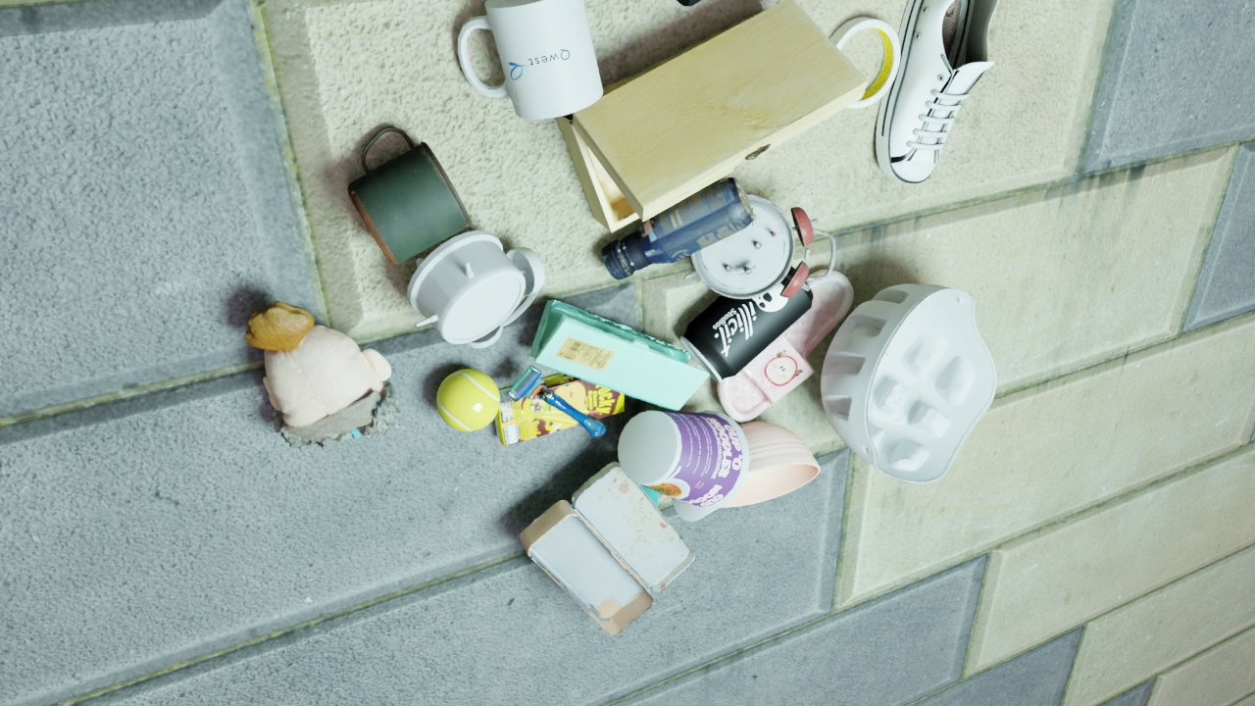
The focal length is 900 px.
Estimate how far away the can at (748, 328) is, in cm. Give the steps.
Edges: (710, 372), (806, 286)
Actual size ≈ 14.8 cm
Size in pixels = sqrt((806 - 710)^2 + (372 - 286)^2) = 129 px
Distance from the camera = focal length * actual size / size in pixels = 900 * 14.8 / 129 = 103.3 cm
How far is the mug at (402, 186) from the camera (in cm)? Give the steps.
Edges: (375, 133), (437, 246)
Actual size ≈ 11.5 cm
Size in pixels = sqrt((437 - 375)^2 + (246 - 133)^2) = 129 px
Distance from the camera = focal length * actual size / size in pixels = 900 * 11.5 / 129 = 80.2 cm
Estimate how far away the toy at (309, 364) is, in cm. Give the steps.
Edges: (264, 373), (392, 373)
Actual size ≈ 12.0 cm
Size in pixels = 392 - 264 = 128 px
Distance from the camera = focal length * actual size / size in pixels = 900 * 12.0 / 128 = 84.4 cm
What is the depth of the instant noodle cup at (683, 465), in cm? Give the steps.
Edges: (618, 461), (749, 461)
Actual size ≈ 15.1 cm
Size in pixels = 749 - 618 = 131 px
Distance from the camera = focal length * actual size / size in pixels = 900 * 15.1 / 131 = 103.7 cm
